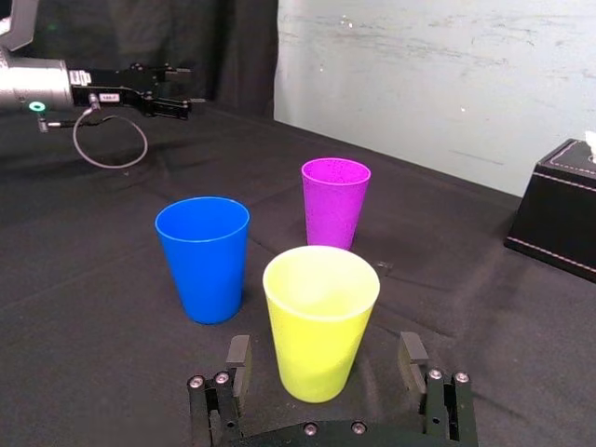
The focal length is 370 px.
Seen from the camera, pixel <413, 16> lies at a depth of 76 centimeters.
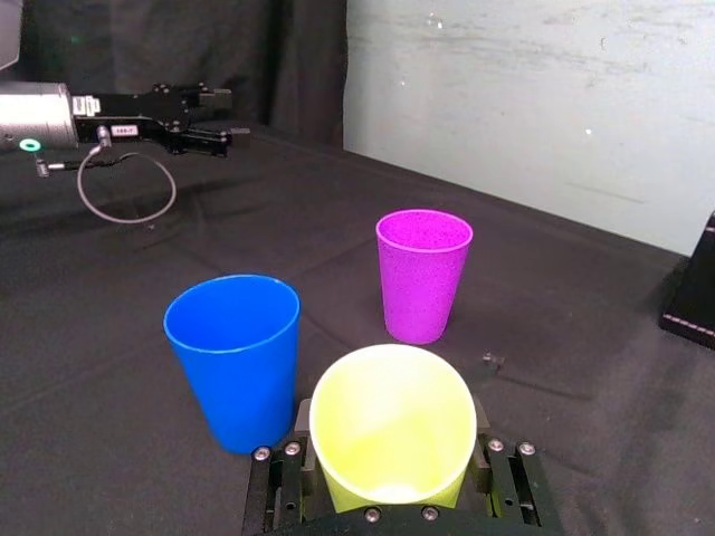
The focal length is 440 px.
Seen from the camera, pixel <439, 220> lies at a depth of 32 centimeters.
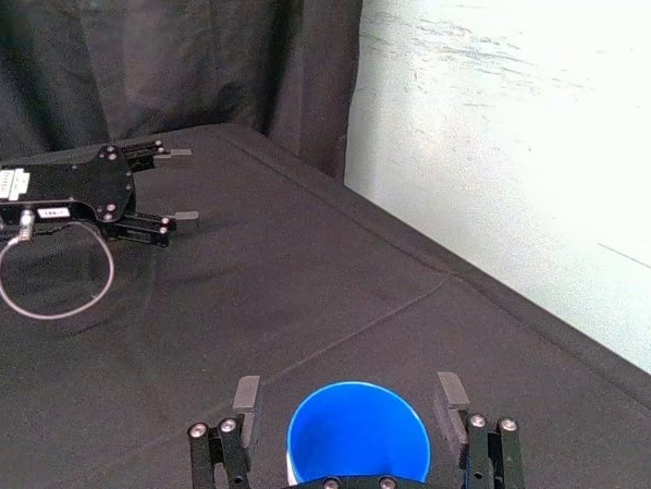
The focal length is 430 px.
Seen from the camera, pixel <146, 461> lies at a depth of 28 centimeters.
